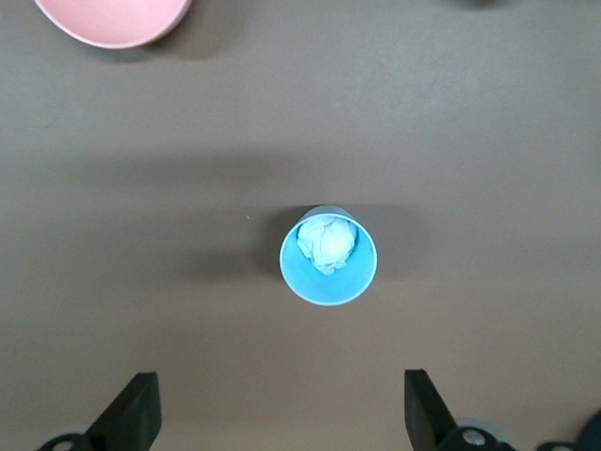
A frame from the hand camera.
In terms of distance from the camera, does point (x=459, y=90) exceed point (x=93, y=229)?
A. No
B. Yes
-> A
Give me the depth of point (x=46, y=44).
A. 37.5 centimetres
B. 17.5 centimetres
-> A
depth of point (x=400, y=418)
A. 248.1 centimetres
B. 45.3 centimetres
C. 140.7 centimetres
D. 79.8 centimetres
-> B
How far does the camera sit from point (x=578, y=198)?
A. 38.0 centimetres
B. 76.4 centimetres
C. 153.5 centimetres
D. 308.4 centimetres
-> A
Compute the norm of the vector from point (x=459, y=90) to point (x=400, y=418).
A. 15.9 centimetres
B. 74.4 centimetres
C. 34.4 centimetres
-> C
